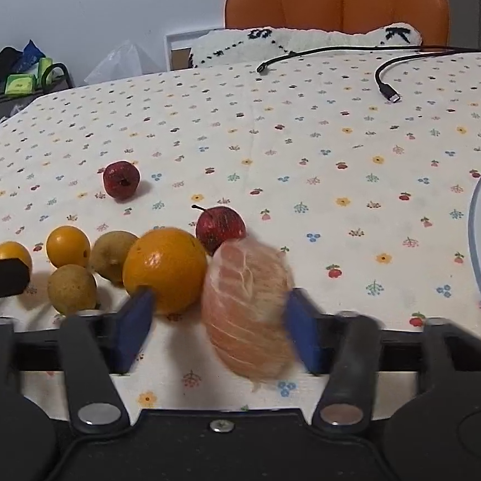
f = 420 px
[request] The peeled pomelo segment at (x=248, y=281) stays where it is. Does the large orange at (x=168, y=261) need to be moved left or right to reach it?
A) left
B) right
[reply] B)
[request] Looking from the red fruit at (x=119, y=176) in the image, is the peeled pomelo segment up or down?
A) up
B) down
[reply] B)
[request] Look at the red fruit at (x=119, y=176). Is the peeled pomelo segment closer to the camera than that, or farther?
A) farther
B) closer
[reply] B)
